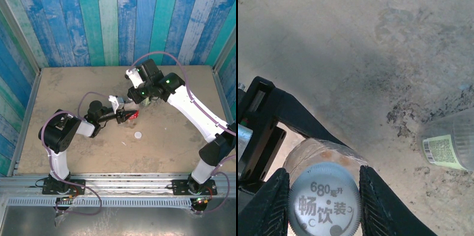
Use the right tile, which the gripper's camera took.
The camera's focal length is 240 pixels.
Work out how far the white cap at (324, 209) is from the camera's viewpoint. In inches, please. Roughly is fine.
Close to 4 inches.
